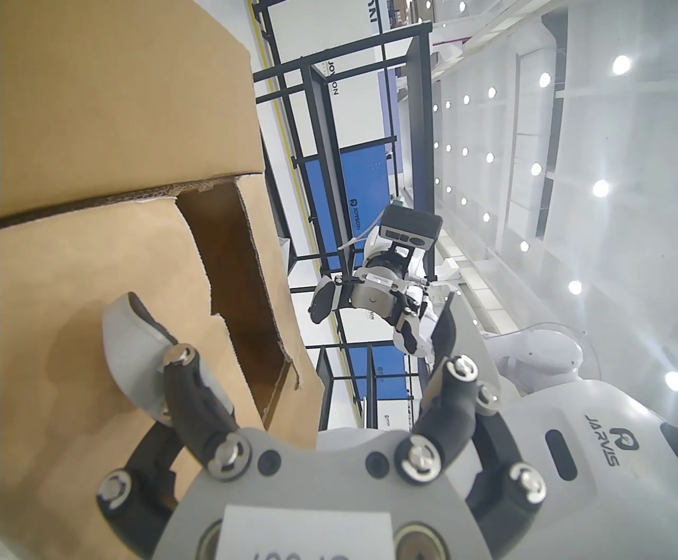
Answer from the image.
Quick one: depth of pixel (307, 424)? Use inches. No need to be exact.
~13 inches.

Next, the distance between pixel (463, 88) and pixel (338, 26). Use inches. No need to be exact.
~170 inches.

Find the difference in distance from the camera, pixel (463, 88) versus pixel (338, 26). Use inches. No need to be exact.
~112 inches.

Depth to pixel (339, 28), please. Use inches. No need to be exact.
~87 inches.

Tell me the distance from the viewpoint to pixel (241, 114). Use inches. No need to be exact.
~9 inches.

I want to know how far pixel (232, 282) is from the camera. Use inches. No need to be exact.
~14 inches.

